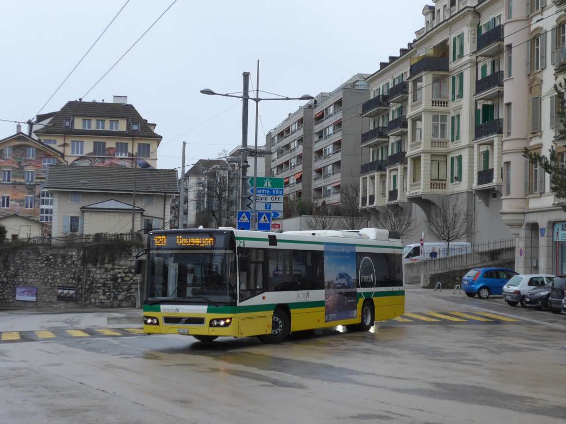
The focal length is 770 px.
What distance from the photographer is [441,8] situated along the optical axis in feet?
198

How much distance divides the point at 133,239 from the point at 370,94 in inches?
1272

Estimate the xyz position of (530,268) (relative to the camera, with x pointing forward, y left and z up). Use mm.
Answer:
(43179, -13913, -3189)

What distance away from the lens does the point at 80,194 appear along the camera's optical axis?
227 feet

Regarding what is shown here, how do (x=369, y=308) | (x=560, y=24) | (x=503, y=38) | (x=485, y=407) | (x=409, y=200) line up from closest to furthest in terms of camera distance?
(x=485, y=407), (x=369, y=308), (x=560, y=24), (x=503, y=38), (x=409, y=200)

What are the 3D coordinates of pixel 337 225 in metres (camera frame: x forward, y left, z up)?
(71.67, -5.05, -1.30)

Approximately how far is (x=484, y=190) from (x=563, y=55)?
15390 mm

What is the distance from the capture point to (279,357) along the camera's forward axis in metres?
15.9

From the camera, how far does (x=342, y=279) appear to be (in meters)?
21.4

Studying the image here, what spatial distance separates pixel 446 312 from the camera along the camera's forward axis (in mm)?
31024

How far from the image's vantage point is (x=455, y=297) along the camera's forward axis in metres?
40.2

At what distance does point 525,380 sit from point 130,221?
58.1 meters

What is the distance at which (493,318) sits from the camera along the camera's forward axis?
29.2 meters

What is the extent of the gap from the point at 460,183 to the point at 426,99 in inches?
286

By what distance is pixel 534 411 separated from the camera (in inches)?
396

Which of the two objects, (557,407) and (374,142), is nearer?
(557,407)

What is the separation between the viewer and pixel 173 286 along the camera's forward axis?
1719 centimetres

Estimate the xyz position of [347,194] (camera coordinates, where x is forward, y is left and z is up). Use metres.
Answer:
(74.97, -6.33, 1.66)

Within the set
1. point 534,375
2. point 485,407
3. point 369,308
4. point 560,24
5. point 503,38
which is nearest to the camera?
point 485,407

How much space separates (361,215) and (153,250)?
2189 inches

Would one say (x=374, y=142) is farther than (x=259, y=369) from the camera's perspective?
Yes

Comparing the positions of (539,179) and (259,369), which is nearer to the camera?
(259,369)

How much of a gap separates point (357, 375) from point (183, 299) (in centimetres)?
522
